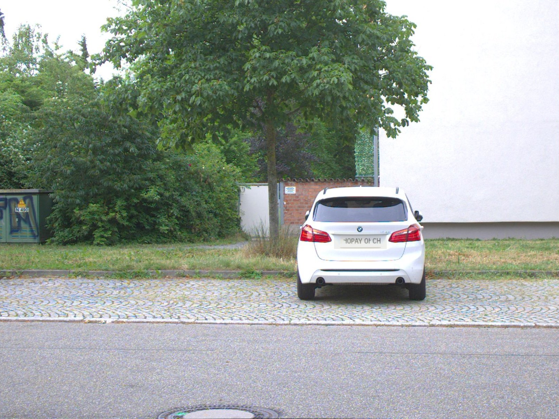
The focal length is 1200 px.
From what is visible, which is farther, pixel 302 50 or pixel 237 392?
pixel 302 50

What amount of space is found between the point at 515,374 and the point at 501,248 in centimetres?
1652

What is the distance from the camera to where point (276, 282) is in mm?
19210

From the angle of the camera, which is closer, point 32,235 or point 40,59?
point 32,235

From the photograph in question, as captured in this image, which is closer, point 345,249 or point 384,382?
point 384,382

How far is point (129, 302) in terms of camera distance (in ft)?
53.7

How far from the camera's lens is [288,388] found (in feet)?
28.2

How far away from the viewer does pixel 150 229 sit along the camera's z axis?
2990 cm

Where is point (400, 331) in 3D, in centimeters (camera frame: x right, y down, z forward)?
(133, 133, 1315)

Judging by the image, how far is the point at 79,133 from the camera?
28.6m

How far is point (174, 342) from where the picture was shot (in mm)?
11443

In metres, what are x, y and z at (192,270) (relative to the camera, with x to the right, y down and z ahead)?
(-1.48, 1.03, 20.36)

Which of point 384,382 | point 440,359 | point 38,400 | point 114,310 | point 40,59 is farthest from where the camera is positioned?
point 40,59

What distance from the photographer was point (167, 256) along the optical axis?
24.3 metres

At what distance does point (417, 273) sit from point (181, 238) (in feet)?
47.1

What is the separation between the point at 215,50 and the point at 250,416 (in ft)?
46.6

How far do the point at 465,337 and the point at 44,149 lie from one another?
22.4 m

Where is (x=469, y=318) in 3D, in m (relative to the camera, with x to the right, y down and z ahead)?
(2.33, 1.33, 14.69)

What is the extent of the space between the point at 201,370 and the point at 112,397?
138 cm

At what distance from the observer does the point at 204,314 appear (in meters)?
15.2

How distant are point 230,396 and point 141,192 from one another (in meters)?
21.1

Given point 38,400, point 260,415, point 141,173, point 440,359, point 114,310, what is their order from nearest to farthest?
point 260,415, point 38,400, point 440,359, point 114,310, point 141,173

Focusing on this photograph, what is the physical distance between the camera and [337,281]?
16.2 m
